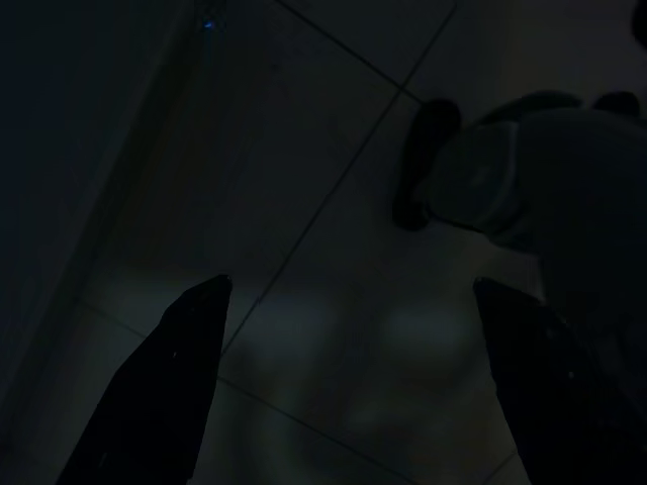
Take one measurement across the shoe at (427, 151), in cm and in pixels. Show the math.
True size ≈ 18.8 cm
Edges: (402, 228), (444, 100)
Size in pixels = sqrt((444 - 402)^2 + (228 - 100)^2) = 135 px
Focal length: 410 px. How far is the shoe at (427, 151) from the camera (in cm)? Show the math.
Depth = focal length * true size / size in pixels = 410 * 18.8 / 135 = 57.1 cm
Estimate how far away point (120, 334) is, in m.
0.63
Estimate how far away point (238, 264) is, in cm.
61.3
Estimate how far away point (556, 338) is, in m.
0.08
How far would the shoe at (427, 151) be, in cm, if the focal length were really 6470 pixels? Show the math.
Depth = focal length * true size / size in pixels = 6470 * 18.8 / 135 = 901.0 cm
